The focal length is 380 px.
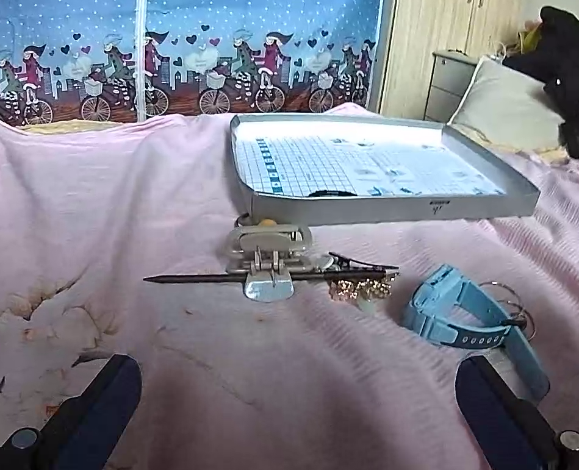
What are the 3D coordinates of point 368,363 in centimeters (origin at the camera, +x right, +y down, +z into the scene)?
(4.0, 6.5, 17.8)

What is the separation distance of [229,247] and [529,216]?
356 mm

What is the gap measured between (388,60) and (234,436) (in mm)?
1372

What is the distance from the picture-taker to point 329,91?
3.898ft

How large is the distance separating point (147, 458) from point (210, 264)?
17.2 centimetres

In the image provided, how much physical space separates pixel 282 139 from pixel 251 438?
43.8cm

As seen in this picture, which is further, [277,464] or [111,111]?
[111,111]

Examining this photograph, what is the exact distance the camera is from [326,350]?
0.19 m

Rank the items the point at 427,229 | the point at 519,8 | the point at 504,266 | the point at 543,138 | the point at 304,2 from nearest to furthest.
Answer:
the point at 504,266
the point at 427,229
the point at 543,138
the point at 304,2
the point at 519,8

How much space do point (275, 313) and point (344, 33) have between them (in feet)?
3.67

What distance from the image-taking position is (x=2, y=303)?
193 mm

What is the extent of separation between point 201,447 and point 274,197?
223 mm

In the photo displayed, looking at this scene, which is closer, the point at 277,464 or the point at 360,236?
the point at 277,464

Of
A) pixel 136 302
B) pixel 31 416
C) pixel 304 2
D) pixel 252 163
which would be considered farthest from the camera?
pixel 304 2

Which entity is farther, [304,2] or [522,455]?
[304,2]

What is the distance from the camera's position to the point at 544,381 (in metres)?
0.17

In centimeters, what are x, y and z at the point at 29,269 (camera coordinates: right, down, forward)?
(-19.2, 2.3, 22.8)

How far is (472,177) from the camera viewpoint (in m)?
0.47

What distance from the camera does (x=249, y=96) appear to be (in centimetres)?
109.8

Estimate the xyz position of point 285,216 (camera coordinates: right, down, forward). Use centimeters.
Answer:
(-0.4, -1.6, 32.5)

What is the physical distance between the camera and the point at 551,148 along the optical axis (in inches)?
28.41

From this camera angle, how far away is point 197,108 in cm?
107.1

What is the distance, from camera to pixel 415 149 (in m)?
0.53
